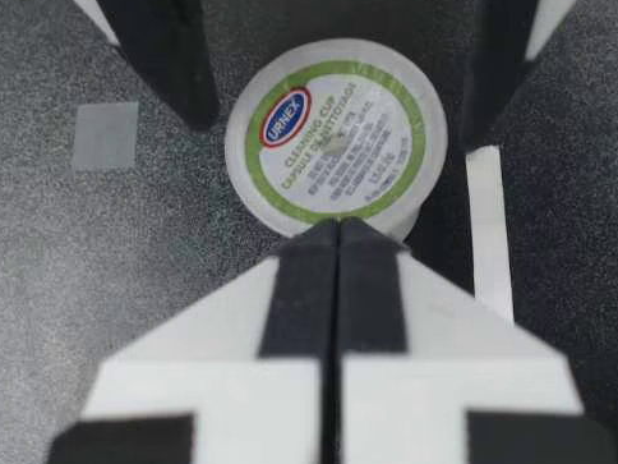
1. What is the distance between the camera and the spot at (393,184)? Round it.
0.18m
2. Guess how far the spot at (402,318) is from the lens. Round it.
0.08m
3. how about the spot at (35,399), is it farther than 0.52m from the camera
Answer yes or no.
no
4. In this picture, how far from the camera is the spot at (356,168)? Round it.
0.18m
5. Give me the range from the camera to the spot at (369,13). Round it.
0.24m
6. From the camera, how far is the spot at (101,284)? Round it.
0.22m
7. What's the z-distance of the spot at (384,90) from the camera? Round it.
0.18m
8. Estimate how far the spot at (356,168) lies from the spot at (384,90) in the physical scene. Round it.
0.02m
